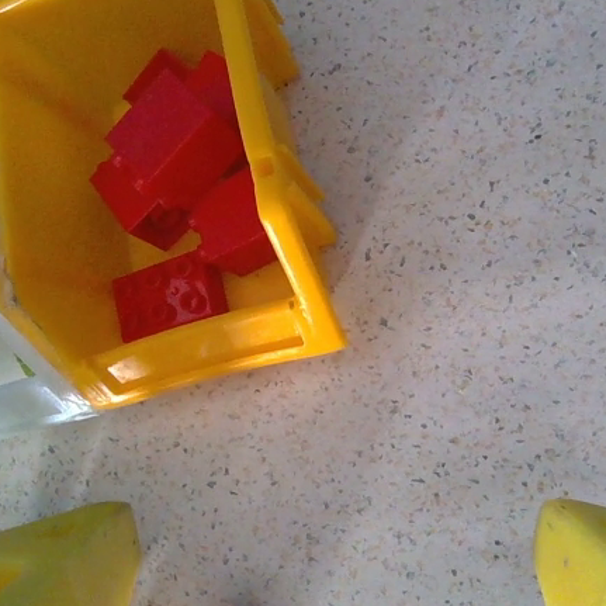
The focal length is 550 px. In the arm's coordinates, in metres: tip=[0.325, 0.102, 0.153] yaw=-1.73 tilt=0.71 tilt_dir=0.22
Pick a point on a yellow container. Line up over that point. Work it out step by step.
Yellow container: at (63, 45)
Where the gripper would land: (441, 471)
Gap right in the picture ≈ -0.154 m
Gap up in the picture ≈ 0.192 m
Picture right, in the arm's axes = (cos(yaw), sin(yaw)) = (cos(-1.73), sin(-1.73)) = (-0.159, -0.987)
Picture up, in the arm's axes = (-sin(yaw), cos(yaw)) = (0.987, -0.159)
Move = gap right × picture right + gap up × picture up = -0.154 × (-0.159, -0.987) + 0.192 × (0.987, -0.159) = (0.214, 0.121) m
Target = tip + move = (0.325, 0.102) + (0.214, 0.121) = (0.539, 0.223) m
Length of the move = √(0.214² + 0.121²) = 0.246 m
Already lined up (within 0.02 m)? 0.246 ≥ 0.02, so no
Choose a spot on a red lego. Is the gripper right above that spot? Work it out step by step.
Red lego: at (176, 291)
Where the gripper would land: (441, 471)
Gap right in the picture ≈ -0.111 m
Gap up in the picture ≈ 0.079 m
Picture right, in the arm's axes = (cos(yaw), sin(yaw)) = (cos(-1.73), sin(-1.73)) = (-0.159, -0.987)
Picture up, in the arm's axes = (-sin(yaw), cos(yaw)) = (0.987, -0.159)
Move = gap right × picture right + gap up × picture up = -0.111 × (-0.159, -0.987) + 0.079 × (0.987, -0.159) = (0.096, 0.097) m
Target = tip + move = (0.325, 0.102) + (0.096, 0.097) = (0.421, 0.199) m
Length of the move = √(0.096² + 0.097²) = 0.136 m
Lined up (within 0.02 m)? 0.136 ≥ 0.02, so no
